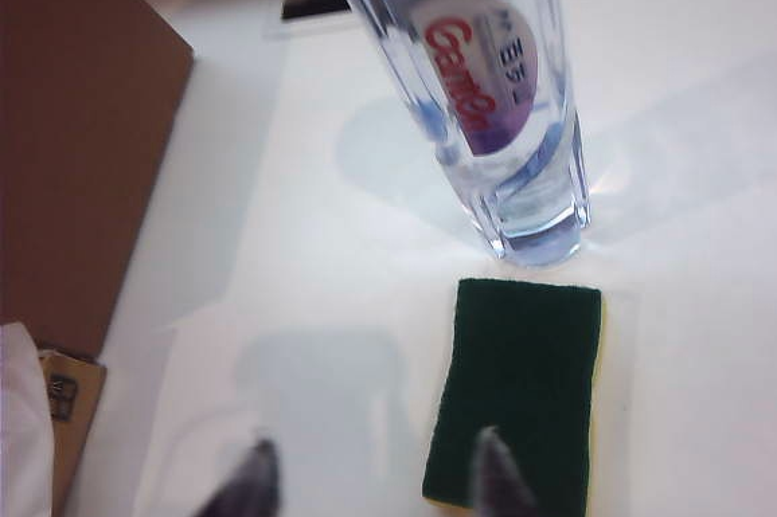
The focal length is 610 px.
> How far apart sideways are the gripper tips and the sponge seen at <524, 353>, and in what direction? I need it in inches.
1.8 in right
> Say whether the arm needs to shift left or right to align with the brown cardboard box seen at <94, 66>.
Left
